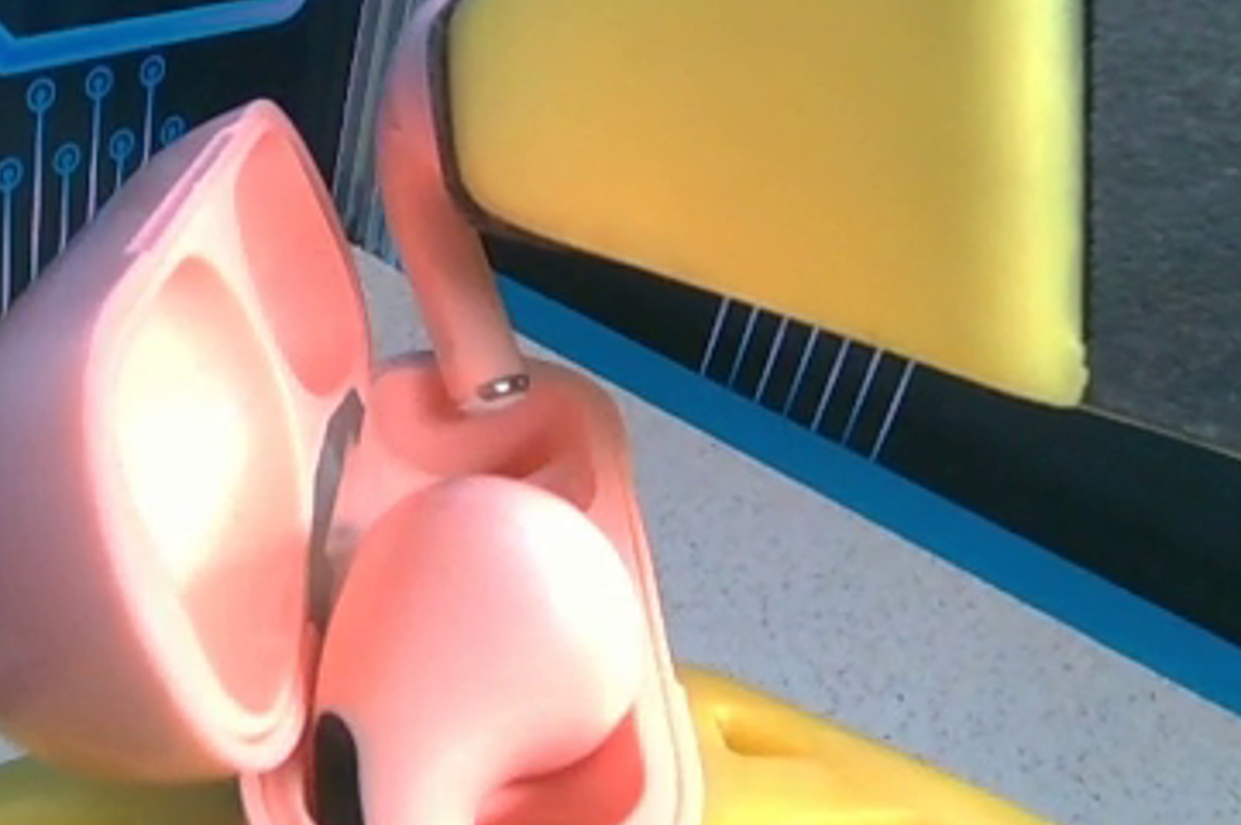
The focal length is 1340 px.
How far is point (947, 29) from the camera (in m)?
0.068
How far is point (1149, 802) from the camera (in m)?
0.543
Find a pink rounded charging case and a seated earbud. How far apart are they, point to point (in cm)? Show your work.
Pink rounded charging case: pixel (115, 455), depth ≈ 4.9 cm
Seated earbud: pixel (482, 658), depth ≈ 5.7 cm
Offset across the image ≈ 1.7 cm
Depth offset = 5.7 - 4.9 = 0.8 cm
Straight-line distance = sqrt(offset across the image^2 + depth offset^2) = sqrt(1.7^2 + 0.8^2) = 1.9 cm
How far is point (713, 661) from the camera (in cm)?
57.2
